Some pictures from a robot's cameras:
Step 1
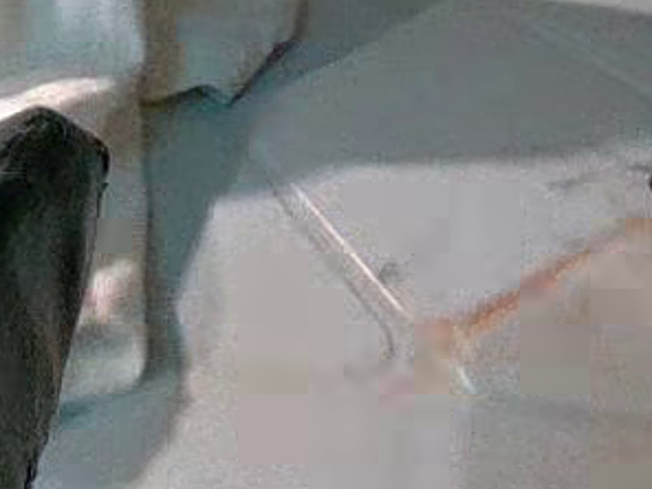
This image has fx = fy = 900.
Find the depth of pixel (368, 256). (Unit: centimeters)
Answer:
18.8 centimeters
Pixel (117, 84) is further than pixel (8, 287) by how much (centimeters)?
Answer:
12.7 centimeters
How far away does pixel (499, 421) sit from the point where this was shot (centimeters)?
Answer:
15.4 centimeters
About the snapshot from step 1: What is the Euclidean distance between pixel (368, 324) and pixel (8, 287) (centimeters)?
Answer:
10.6 centimeters
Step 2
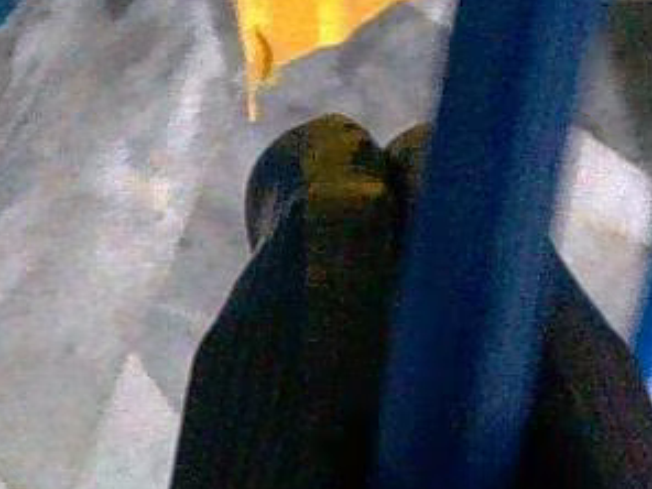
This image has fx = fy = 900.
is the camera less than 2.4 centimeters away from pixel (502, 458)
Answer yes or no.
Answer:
No
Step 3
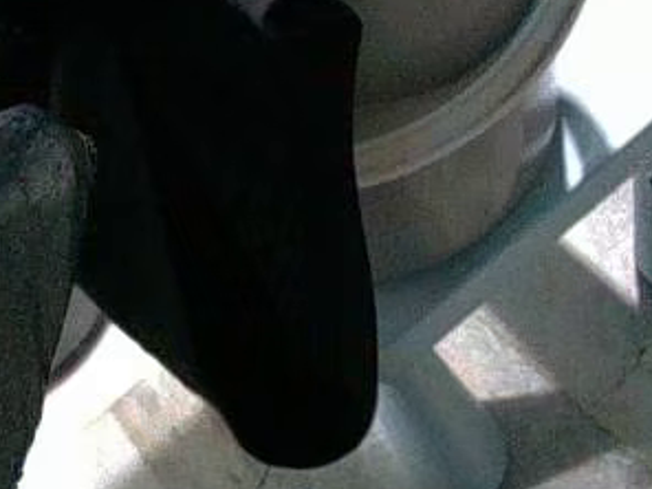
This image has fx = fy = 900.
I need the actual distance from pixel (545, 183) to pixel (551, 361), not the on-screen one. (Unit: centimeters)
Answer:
26.1 centimeters
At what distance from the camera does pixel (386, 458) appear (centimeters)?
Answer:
74.5 centimeters
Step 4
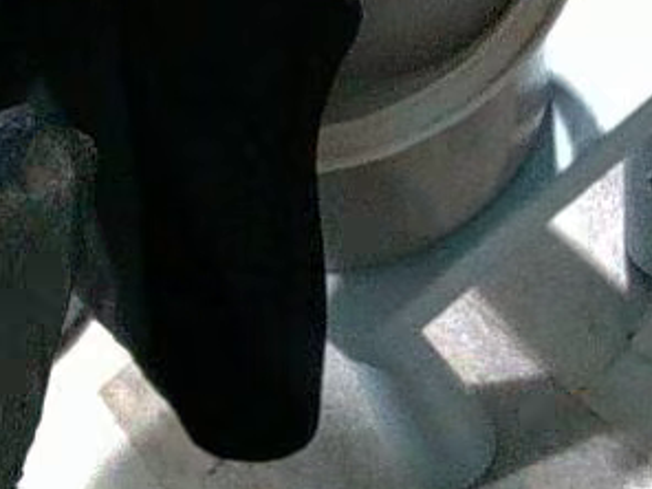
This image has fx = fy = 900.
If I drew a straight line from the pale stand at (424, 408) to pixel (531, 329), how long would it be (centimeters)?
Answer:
16.5 centimeters
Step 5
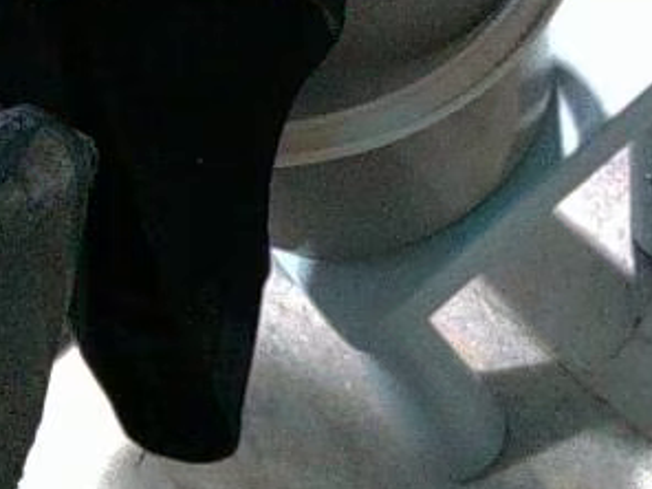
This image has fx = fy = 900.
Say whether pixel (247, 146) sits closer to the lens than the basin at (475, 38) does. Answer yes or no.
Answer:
Yes
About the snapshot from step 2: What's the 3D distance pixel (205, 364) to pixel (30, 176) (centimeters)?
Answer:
83.2 centimeters
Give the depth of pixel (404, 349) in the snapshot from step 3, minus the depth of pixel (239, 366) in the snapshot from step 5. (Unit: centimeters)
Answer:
21.3 centimeters
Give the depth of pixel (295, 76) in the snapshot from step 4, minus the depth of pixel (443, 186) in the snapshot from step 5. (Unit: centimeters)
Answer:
-20.8 centimeters
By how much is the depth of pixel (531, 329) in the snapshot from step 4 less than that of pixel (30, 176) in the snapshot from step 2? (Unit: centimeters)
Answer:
11.5 centimeters
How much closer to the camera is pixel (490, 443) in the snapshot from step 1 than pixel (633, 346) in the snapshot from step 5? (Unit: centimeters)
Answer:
54.3 centimeters
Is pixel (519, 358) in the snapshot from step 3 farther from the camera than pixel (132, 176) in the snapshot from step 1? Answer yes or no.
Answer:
Yes
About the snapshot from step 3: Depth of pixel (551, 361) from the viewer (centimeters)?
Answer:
72.6 centimeters
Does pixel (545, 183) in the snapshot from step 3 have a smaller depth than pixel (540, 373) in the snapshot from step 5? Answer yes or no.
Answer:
Yes
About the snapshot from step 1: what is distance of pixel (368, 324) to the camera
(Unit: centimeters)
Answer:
17.3 centimeters
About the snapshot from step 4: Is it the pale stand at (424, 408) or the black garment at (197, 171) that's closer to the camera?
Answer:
The black garment
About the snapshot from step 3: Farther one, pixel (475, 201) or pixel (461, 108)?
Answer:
Pixel (475, 201)
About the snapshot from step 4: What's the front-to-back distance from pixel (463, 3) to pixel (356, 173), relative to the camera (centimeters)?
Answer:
6.6 centimeters
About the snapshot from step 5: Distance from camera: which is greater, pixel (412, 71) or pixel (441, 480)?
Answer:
Pixel (441, 480)
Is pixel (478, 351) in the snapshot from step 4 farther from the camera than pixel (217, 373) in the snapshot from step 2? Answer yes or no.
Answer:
Yes
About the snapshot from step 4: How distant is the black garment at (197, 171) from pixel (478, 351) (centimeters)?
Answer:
52.1 centimeters
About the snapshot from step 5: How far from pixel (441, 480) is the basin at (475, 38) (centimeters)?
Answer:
44.5 centimeters
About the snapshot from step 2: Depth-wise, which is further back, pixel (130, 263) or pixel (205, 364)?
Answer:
Pixel (130, 263)
